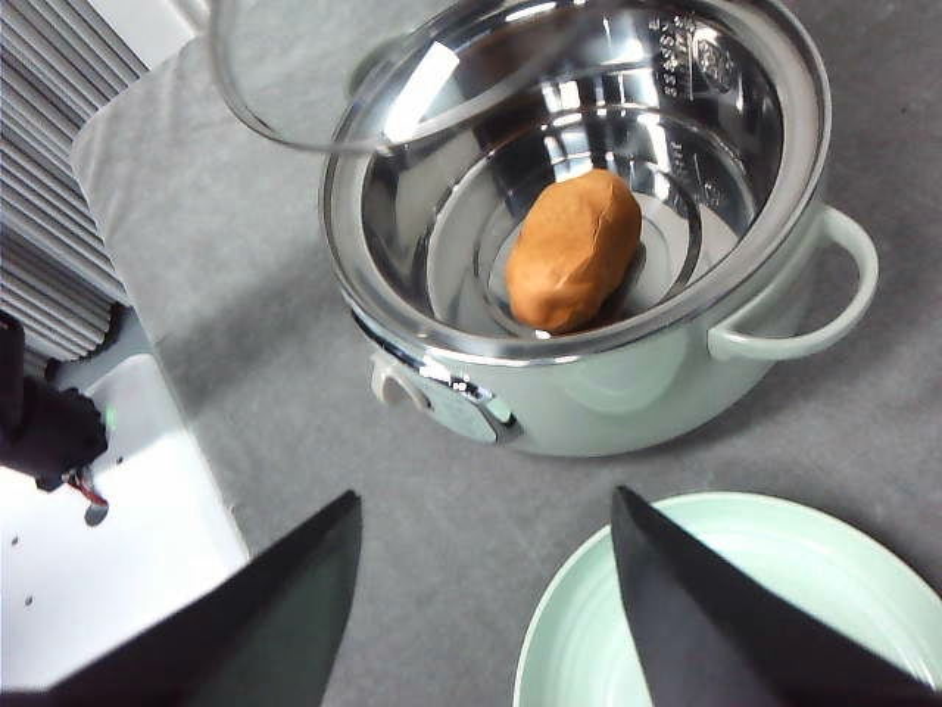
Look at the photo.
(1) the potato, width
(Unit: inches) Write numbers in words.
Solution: two inches
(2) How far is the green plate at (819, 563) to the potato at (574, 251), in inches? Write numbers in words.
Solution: seven inches
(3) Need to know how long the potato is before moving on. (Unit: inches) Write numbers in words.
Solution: three inches
